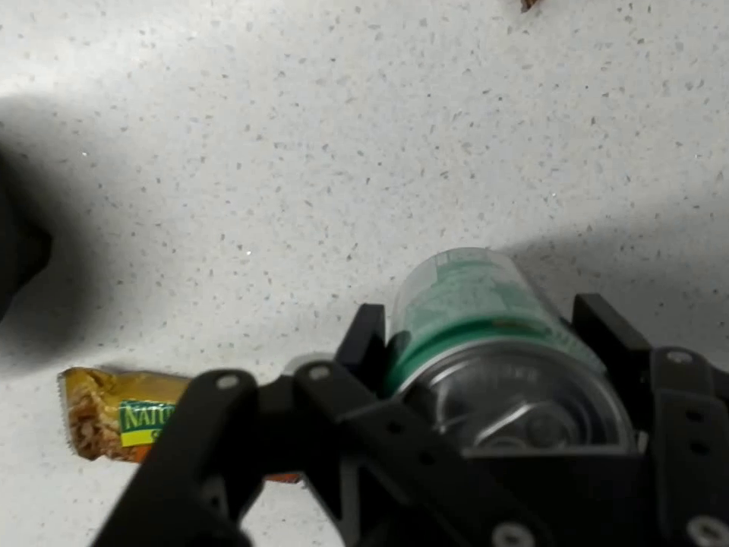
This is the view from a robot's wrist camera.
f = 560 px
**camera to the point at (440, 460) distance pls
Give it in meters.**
That's 0.088 m.

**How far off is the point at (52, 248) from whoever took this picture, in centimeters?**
Close to 26.3 cm.

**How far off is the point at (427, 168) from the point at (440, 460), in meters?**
Approximately 0.167 m.

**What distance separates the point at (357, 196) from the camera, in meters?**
About 0.243 m from the camera.

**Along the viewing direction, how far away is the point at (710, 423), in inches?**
Around 3.7 in.

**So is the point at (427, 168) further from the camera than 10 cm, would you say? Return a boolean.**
true

